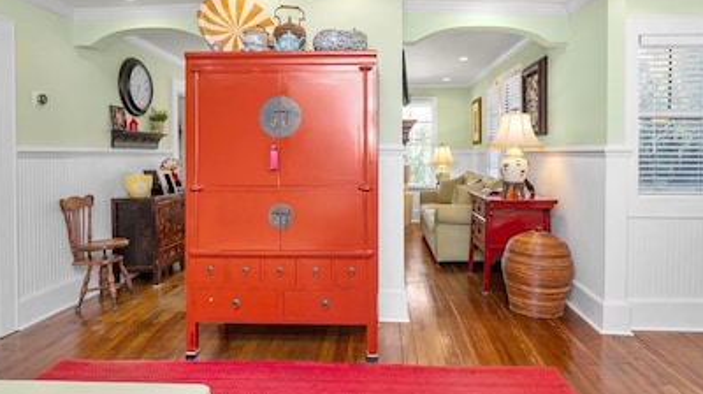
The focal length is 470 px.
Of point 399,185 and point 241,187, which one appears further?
point 399,185

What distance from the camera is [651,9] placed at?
3107 millimetres

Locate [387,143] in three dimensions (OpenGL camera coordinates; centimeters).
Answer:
(26, 39, -328)

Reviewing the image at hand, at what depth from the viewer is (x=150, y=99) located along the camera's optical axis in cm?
504

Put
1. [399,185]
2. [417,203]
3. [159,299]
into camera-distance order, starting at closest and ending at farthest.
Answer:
[399,185], [159,299], [417,203]

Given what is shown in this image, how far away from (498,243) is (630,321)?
109cm

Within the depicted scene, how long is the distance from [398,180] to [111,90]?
9.48 ft

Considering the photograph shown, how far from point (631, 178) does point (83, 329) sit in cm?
397

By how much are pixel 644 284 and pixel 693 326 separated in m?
0.42

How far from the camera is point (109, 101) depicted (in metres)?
4.35

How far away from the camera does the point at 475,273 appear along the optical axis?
15.4ft

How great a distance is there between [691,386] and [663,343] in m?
0.57

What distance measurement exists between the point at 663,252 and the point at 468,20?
7.30 ft

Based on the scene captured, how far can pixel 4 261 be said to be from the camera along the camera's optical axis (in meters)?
3.31

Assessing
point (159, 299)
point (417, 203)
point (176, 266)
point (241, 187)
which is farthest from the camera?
point (417, 203)

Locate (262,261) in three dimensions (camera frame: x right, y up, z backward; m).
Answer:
(-0.51, -0.36, -2.78)

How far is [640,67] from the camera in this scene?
3.17 metres

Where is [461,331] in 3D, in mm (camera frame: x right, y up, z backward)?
(749, -897, -3214)

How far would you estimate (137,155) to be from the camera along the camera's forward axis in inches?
192

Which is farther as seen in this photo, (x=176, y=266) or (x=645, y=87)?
(x=176, y=266)

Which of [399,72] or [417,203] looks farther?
[417,203]

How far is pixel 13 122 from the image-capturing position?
3282mm

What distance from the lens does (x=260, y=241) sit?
2764mm
